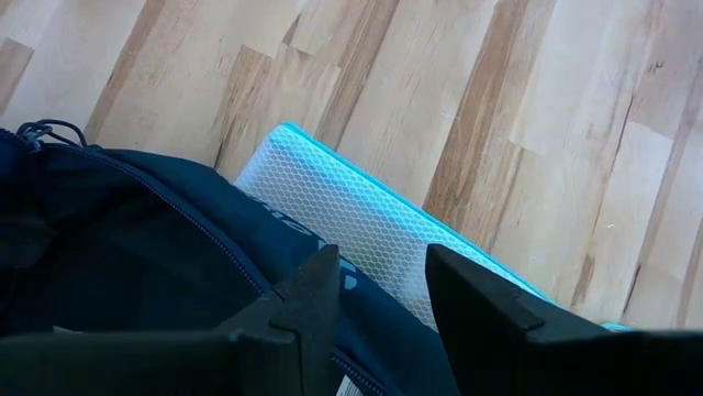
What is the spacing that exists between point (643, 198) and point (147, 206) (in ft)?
1.181

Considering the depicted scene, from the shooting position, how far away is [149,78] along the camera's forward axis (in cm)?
22.7

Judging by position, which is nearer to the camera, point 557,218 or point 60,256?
point 60,256

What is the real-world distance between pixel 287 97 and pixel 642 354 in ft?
0.766

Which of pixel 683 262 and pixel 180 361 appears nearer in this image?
pixel 180 361

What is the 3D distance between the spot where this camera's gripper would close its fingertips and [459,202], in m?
0.162

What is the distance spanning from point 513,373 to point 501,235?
8.47 inches

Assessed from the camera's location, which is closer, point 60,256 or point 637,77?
point 60,256

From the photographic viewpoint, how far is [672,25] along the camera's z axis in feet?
0.952

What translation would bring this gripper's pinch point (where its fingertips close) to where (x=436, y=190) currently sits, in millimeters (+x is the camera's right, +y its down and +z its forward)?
(49, -26, 145)

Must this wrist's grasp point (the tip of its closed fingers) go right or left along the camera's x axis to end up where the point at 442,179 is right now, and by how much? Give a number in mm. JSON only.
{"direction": "right", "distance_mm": 53}

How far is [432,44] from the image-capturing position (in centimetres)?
25.8

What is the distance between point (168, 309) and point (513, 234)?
0.781ft

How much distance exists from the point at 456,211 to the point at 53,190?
0.250m

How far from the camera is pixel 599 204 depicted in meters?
0.274

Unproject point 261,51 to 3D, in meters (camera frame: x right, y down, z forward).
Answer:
(-0.062, -0.101, 0.239)

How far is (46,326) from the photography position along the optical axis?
20.5cm

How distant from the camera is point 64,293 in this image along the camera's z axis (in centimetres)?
20.7

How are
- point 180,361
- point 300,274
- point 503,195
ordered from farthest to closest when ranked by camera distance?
point 503,195
point 300,274
point 180,361

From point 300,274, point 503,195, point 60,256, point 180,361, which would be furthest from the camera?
point 503,195

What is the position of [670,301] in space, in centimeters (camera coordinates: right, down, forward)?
(25.2, 8.0, 28.1)

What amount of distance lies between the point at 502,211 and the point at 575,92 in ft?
0.367

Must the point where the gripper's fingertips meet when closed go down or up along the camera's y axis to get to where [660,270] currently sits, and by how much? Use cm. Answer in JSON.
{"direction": "down", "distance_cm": 3.6}

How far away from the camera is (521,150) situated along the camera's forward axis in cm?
26.6

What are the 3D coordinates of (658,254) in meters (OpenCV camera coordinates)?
(0.243, 0.043, 0.281)

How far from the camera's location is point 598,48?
279 mm

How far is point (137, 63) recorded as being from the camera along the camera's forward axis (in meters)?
0.226
